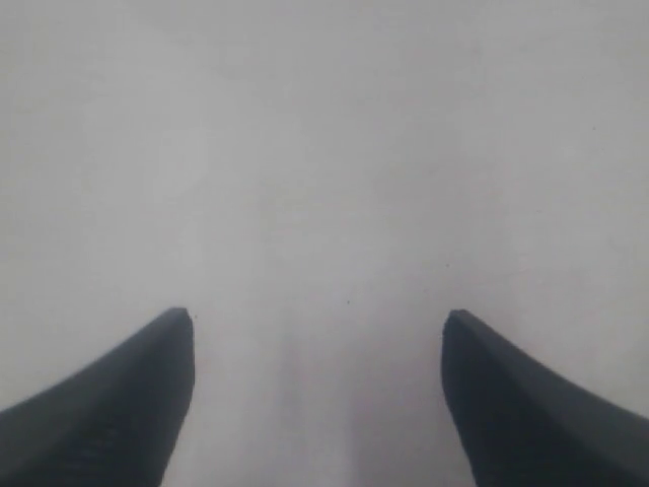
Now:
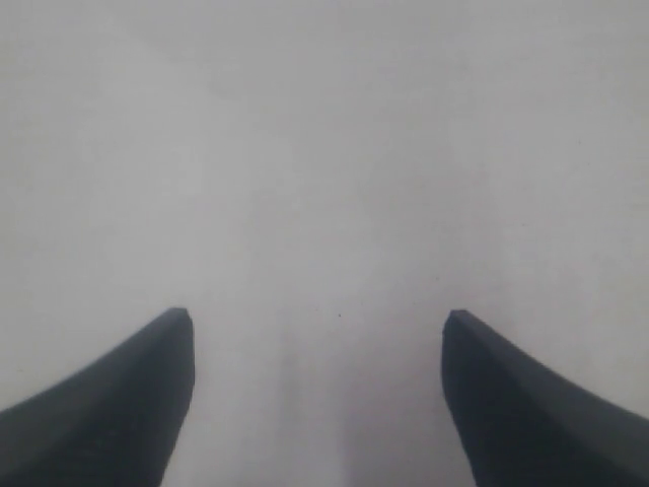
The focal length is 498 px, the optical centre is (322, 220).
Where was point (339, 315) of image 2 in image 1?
[347, 301]
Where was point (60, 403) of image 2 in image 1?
on the gripper
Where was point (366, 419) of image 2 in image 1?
[374, 405]
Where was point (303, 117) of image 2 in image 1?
[312, 102]
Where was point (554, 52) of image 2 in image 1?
[567, 36]
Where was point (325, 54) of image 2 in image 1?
[333, 38]
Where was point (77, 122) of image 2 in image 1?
[84, 107]
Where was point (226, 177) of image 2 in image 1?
[234, 162]
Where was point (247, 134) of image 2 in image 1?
[255, 119]
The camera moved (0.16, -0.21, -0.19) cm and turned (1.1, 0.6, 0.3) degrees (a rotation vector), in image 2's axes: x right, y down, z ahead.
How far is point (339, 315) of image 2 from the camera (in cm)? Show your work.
Same point in image 1: (347, 301)
Lens distortion: small
Corrected for the turn = (347, 301) rotated by (-1.1, -0.6, -0.3) degrees = (342, 311)
Disparity in y = 311 - 315 = -4 px, too small to triangulate
Depth ~ 22.7 cm
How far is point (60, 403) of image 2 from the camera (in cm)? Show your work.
Same point in image 1: it moves with the camera, so can't triangulate
Depth ~ 7.4 cm
